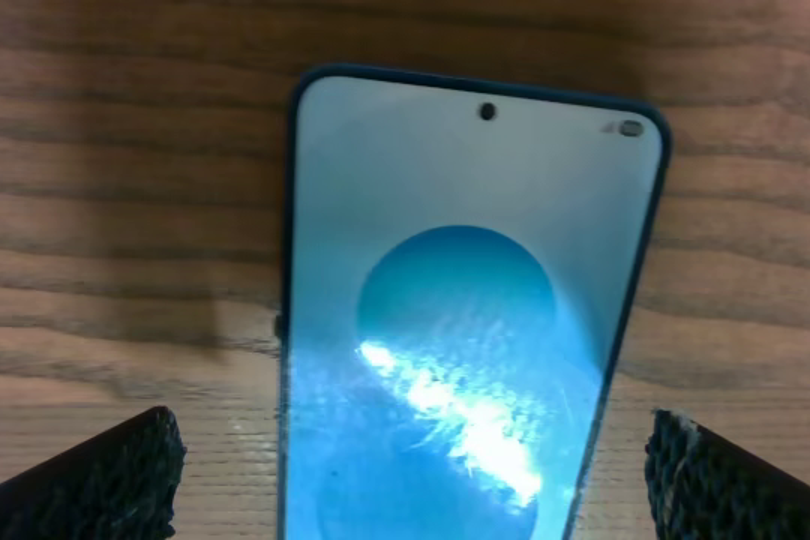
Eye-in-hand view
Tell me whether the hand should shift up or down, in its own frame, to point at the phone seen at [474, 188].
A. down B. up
B
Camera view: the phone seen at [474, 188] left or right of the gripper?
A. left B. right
B
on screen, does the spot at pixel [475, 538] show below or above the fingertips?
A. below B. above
A
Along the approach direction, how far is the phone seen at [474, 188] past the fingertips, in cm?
2.8 centimetres
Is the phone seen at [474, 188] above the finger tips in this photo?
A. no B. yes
B
